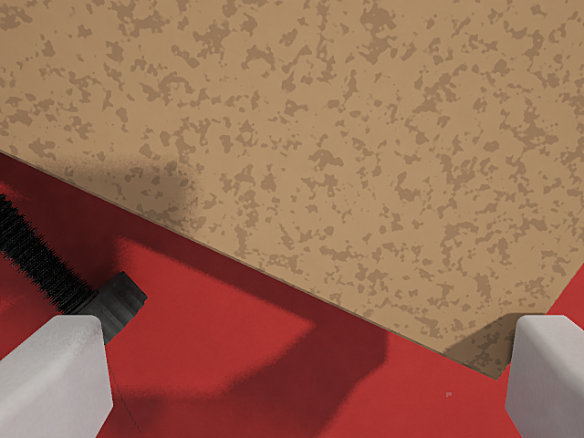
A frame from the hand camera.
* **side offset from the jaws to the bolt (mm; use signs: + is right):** -55
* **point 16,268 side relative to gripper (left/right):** left
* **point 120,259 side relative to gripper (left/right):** left
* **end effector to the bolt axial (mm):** 24
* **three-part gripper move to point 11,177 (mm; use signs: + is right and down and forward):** [-70, -25, 38]
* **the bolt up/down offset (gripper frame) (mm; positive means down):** -4
